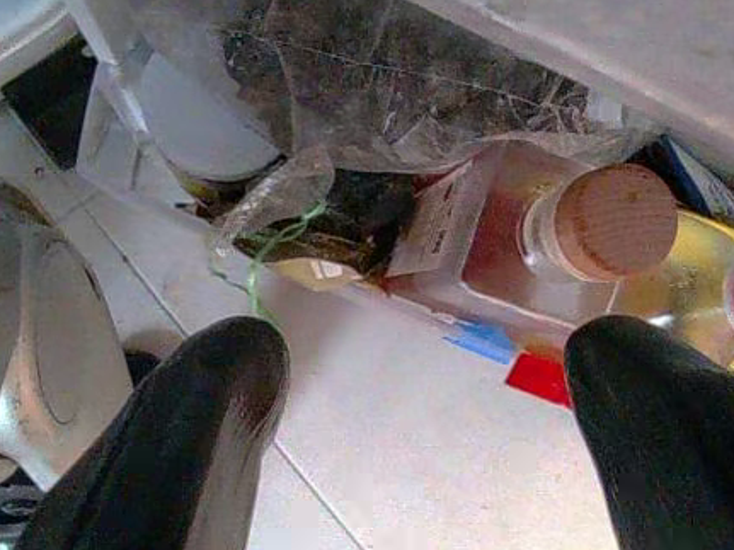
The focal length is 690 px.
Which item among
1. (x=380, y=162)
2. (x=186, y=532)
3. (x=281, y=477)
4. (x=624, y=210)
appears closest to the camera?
(x=186, y=532)

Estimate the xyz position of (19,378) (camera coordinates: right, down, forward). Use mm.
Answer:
(-112, 34, 223)

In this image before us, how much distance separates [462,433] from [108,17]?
0.44 m

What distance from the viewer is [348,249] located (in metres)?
0.33

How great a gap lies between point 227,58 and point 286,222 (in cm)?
7.6

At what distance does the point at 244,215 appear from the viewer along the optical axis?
30.0 cm

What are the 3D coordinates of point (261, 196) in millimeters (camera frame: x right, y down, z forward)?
(-45, -34, 296)

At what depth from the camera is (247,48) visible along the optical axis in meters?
0.28

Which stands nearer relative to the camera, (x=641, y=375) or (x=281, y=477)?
(x=641, y=375)

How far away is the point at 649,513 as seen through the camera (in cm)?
7.6

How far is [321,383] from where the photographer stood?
60.9 centimetres

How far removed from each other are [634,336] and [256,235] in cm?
24.2

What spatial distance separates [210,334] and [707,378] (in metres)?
0.06

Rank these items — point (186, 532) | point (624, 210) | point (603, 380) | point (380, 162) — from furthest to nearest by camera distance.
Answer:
point (380, 162), point (624, 210), point (603, 380), point (186, 532)

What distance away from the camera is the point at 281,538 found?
1.985 feet

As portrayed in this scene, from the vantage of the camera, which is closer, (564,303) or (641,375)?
(641,375)

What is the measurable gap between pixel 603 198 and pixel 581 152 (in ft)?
0.14

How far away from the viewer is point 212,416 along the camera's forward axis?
0.07 m

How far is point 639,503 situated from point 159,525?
53 millimetres

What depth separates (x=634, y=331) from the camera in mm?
93

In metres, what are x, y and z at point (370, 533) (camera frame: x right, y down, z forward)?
(0.003, 0.228, 0.609)

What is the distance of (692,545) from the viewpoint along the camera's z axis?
0.07 meters

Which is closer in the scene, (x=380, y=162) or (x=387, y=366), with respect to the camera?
(x=380, y=162)
